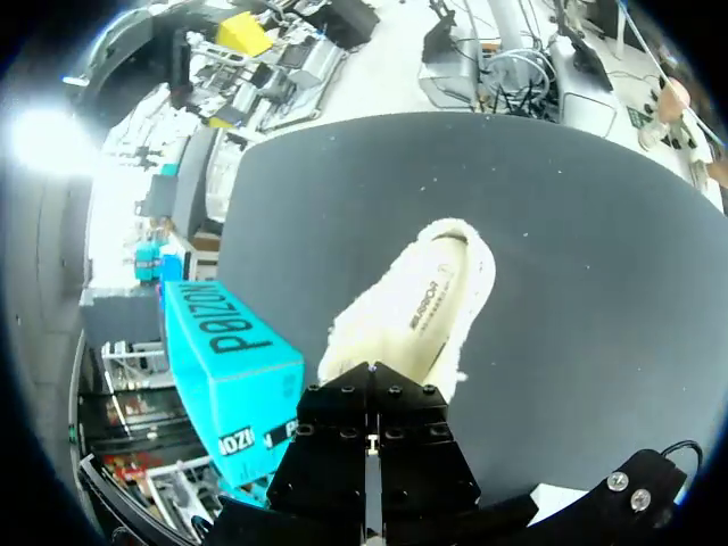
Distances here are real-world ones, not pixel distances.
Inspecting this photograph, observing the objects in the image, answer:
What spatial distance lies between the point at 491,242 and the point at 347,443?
0.206 m

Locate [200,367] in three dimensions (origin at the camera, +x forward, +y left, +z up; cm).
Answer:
(54.4, 49.8, -25.9)

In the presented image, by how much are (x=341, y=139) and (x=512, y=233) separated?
0.882 ft

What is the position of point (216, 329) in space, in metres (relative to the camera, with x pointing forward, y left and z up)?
(0.328, 0.249, -0.080)

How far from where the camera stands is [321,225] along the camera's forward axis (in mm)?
329

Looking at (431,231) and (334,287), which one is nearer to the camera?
(431,231)

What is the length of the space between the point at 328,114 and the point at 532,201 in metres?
1.698

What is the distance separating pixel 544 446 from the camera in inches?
6.09

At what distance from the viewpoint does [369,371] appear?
106 mm

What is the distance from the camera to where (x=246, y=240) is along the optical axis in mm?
461

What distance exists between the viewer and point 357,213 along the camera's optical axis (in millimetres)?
292

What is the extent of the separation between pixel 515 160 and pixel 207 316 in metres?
0.501

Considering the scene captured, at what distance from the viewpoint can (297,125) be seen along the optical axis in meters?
1.568

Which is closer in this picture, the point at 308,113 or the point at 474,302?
the point at 474,302

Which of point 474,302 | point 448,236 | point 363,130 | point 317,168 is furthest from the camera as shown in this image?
point 317,168

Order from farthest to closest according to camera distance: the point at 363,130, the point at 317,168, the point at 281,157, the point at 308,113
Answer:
the point at 308,113 → the point at 281,157 → the point at 317,168 → the point at 363,130

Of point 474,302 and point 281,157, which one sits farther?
point 281,157

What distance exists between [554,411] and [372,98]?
5.359ft

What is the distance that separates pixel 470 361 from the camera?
0.701ft

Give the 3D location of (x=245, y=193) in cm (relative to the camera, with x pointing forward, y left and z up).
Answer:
(48.3, 29.2, 20.1)

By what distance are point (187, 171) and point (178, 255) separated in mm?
575

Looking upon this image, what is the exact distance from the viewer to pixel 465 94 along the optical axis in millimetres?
692

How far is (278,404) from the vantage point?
1.040ft
